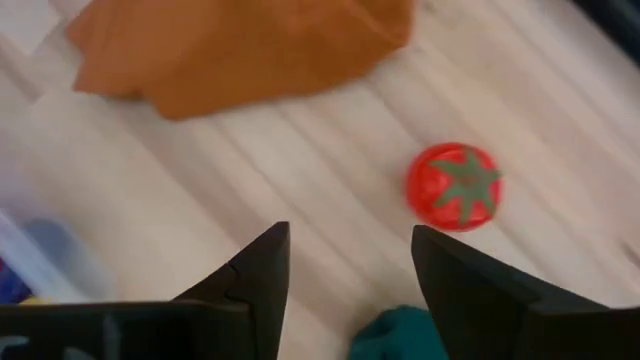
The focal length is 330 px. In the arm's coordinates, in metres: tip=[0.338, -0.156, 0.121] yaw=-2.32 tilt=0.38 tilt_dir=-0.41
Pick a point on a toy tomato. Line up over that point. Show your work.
Toy tomato: pixel (454, 183)
Going straight down, the gripper lands at: (356, 209)
Offset right in the image ~ 0.055 m
Offset up in the image ~ 0.019 m
Image right, in the arm's axes = (cos(yaw), sin(yaw)) = (cos(-2.32), sin(-2.32)) = (-0.681, -0.732)
Image up, in the arm's axes = (-sin(yaw), cos(yaw)) = (0.732, -0.681)
Move = offset right * image right + offset up * image up = 0.055 * (-0.681, -0.732) + 0.019 * (0.732, -0.681) = (-0.024, -0.053) m
Goal = tip + move = (0.338, -0.156) + (-0.024, -0.053) = (0.314, -0.209) m
Distance to move = sqrt((-0.024)**2 + (-0.053)**2) = 0.058 m
Lined up before moving (within 0.02 m)? 0.058 >= 0.02, so no
